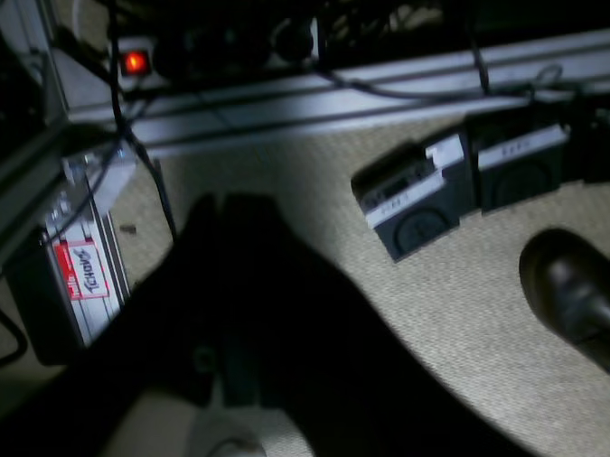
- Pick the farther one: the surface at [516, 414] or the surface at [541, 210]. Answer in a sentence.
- The surface at [516, 414], it's more distant.
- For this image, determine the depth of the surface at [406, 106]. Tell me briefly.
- Estimated at 22.1in.
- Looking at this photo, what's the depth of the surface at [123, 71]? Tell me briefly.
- Estimated at 20.0in.
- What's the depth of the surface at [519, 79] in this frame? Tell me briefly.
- 22.3in or so.
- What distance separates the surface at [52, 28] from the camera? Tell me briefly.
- Around 18.9in.
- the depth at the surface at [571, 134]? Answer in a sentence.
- The surface at [571, 134] sits about 24.2in away.
